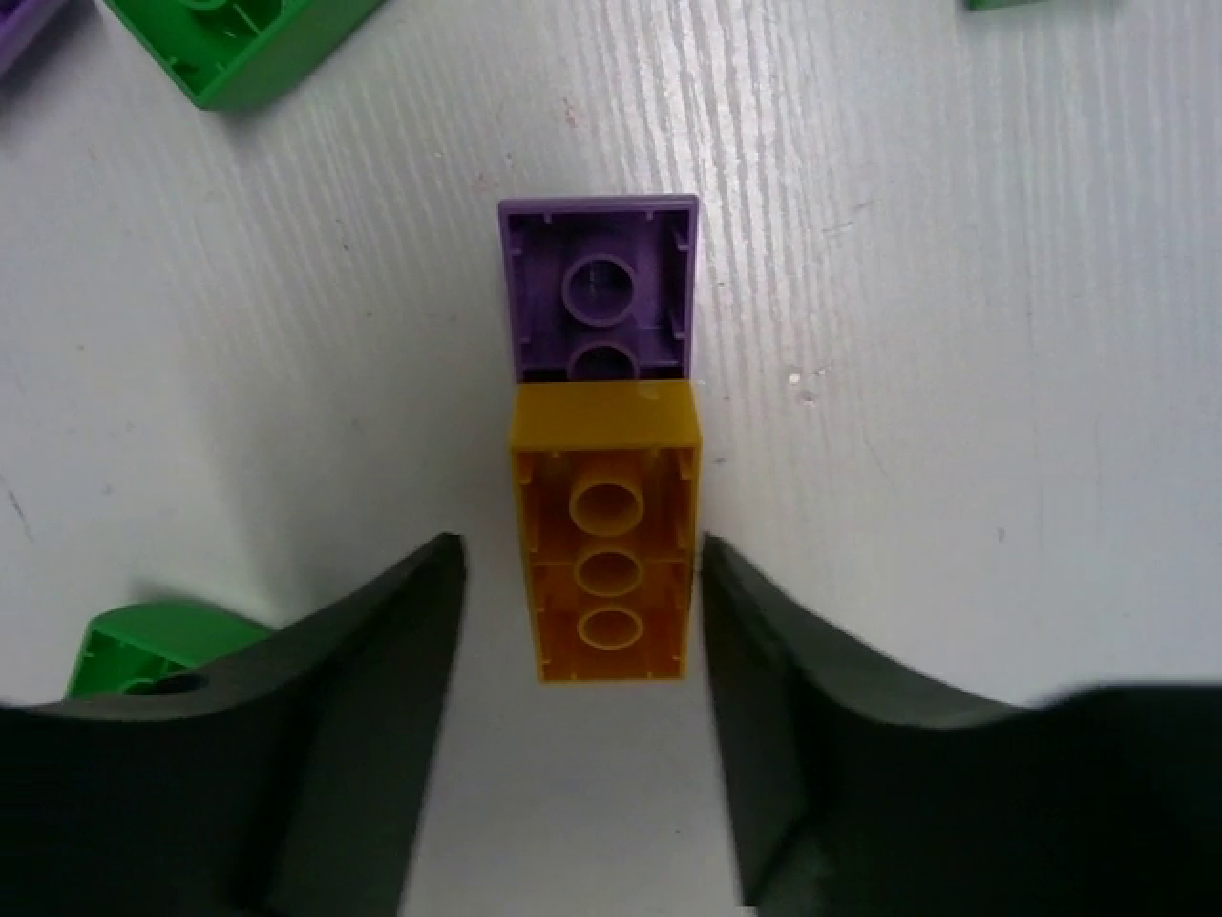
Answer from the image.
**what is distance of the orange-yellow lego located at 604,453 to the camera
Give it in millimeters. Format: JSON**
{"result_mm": 127}

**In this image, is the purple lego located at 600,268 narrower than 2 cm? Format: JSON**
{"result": false}

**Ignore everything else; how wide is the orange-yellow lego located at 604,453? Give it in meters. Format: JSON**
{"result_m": 0.031}

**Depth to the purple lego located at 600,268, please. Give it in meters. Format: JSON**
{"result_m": 0.130}

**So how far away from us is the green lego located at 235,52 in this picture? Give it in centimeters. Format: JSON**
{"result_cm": 13.2}

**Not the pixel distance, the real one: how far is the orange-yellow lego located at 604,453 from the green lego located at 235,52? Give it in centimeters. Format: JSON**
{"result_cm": 9.8}

